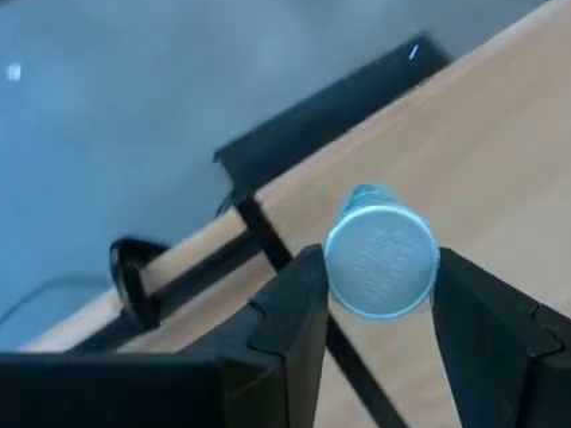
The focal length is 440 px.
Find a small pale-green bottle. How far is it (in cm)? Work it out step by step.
Location: (379, 260)
Edge pixels: (356, 314), (406, 206)
Span in the image = √((406 − 356)² + (314 − 206)²) = 119 px
Physical span ≈ 2.7 cm
Distance from the camera = focal length × physical span ÷ span in the image = 440 × 2.7 ÷ 119 = 10.0 cm
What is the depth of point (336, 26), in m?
1.33
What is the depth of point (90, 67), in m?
1.29
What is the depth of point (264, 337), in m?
0.06
